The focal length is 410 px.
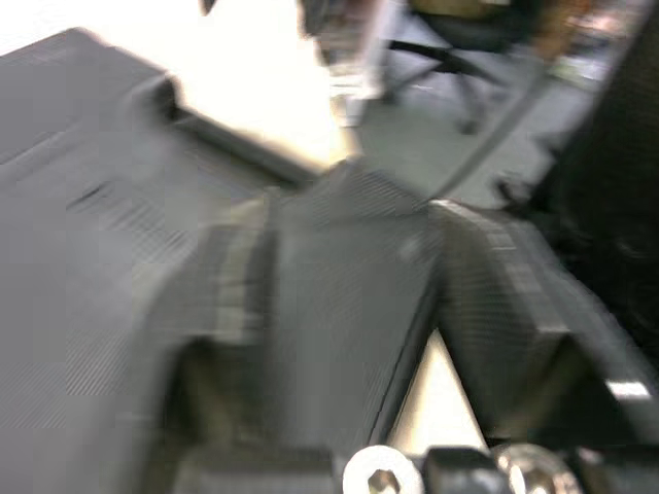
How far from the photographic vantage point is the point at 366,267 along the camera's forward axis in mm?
220

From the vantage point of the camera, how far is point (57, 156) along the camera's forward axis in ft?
0.746

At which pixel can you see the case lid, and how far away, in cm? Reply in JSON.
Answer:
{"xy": [93, 207], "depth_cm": 21.0}

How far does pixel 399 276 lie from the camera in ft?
0.725

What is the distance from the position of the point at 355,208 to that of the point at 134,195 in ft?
0.410

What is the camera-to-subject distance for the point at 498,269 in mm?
69

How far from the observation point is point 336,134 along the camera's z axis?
0.317m

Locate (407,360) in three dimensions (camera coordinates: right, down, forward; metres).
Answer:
(0.037, 0.054, 0.191)

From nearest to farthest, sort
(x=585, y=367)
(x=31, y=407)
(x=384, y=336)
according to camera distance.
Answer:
(x=585, y=367) < (x=31, y=407) < (x=384, y=336)

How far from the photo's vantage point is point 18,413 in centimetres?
14.3

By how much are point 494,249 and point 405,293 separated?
0.145 meters

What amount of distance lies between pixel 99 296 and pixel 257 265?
14.6 cm

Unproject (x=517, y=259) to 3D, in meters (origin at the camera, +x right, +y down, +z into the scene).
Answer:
(0.032, 0.002, 0.069)

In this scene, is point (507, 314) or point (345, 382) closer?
point (507, 314)

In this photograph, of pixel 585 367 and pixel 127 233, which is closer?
pixel 585 367

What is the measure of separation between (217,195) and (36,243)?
0.091m

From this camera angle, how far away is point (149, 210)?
0.710ft

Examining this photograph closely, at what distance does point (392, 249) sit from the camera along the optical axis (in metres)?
0.231
